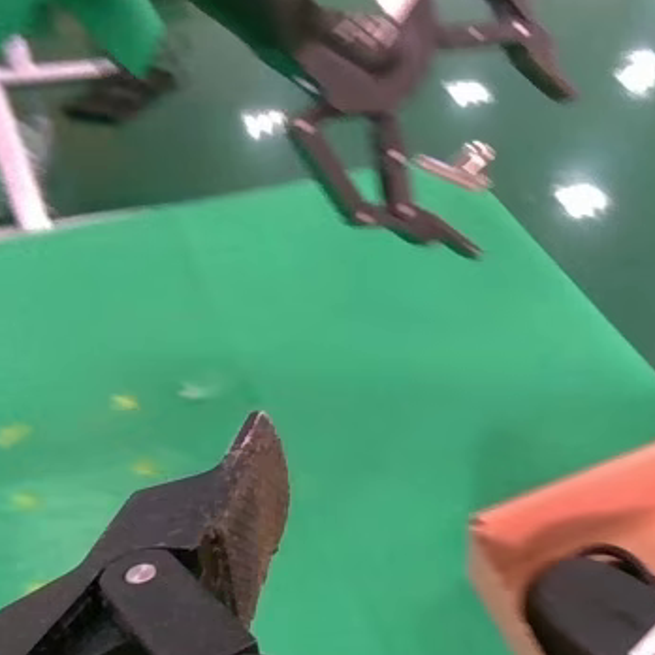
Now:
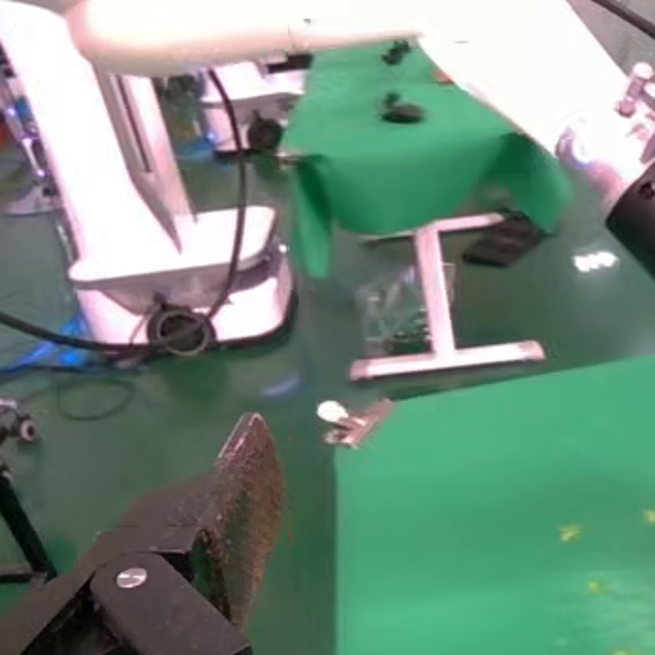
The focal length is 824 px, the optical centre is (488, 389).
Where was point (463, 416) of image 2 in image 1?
out of view
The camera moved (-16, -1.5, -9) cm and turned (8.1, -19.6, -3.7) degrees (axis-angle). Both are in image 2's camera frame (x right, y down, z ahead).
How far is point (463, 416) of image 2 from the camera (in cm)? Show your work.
In image 1: out of view, so can't triangulate
Depth ≈ 74.6 cm
